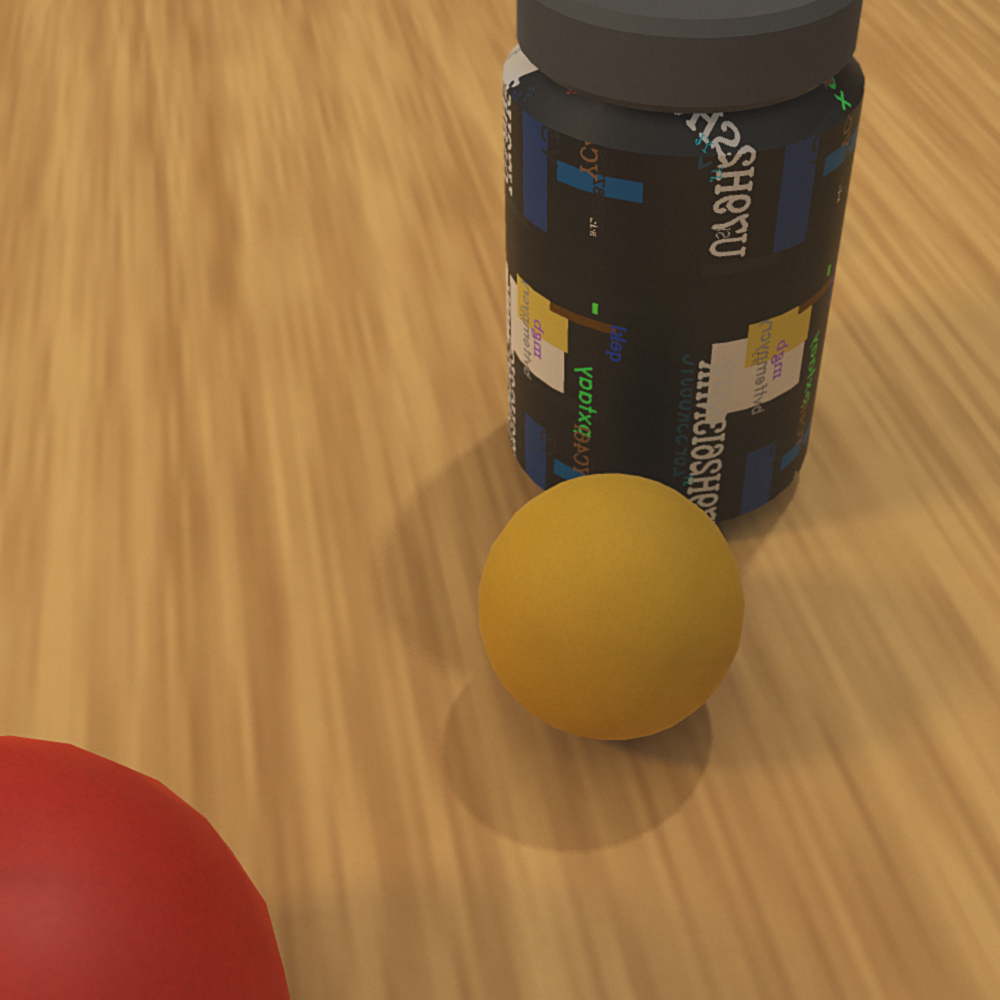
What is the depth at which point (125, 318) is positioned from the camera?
340mm

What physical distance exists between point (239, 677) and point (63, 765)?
91mm

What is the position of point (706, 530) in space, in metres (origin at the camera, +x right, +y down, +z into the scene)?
(0.032, 0.005, 0.223)

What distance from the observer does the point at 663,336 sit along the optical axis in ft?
0.796

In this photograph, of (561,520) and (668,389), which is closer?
(561,520)

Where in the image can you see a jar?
(674, 236)

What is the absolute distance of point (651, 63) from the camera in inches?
8.43

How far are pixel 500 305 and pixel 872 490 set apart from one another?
0.103m

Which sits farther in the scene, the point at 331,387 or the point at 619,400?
the point at 331,387

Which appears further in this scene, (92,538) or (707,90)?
(92,538)

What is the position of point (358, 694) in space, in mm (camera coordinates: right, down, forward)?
(-25, 34, 249)

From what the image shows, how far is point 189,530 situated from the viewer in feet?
0.926

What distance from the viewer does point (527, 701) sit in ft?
0.740

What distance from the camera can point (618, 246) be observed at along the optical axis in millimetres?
234

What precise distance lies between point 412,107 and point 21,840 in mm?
315

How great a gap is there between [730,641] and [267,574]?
9.5cm

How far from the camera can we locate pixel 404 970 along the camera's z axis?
209 mm

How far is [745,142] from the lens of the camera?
0.725 feet
